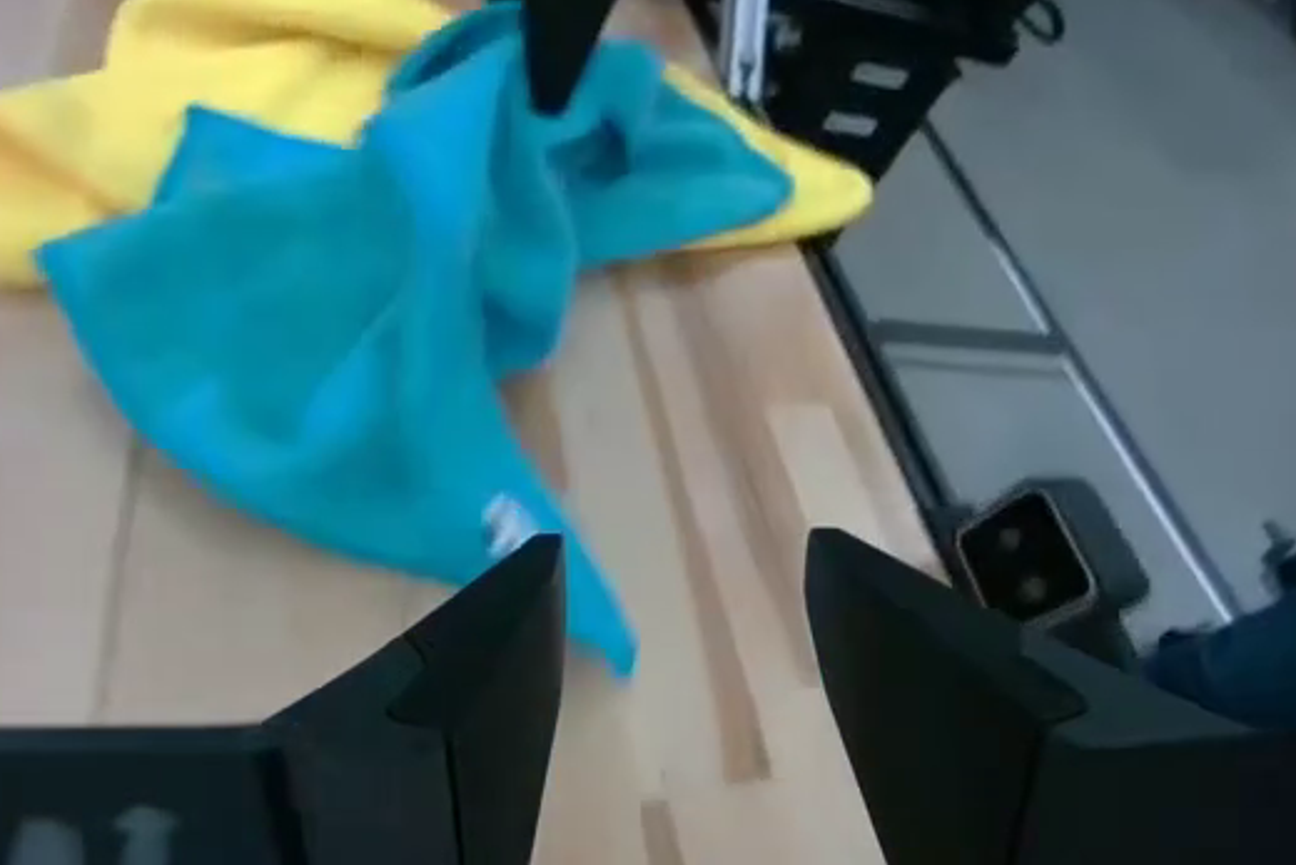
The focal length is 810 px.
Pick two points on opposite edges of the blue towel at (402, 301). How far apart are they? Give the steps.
True span ≈ 15.0 cm
Opposite edges: (302, 538), (518, 31)
Span in pixels = sqrt((518 - 302)^2 + (538 - 31)^2) = 551 px
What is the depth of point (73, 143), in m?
0.27
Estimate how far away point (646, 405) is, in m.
0.31
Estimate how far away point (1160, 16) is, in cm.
378.5
